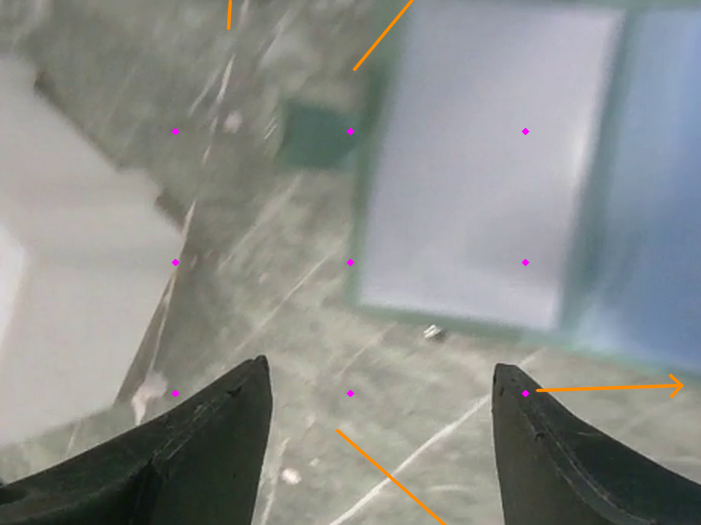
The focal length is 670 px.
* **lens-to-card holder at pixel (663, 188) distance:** 17.9 centimeters
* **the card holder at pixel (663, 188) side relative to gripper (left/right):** Right
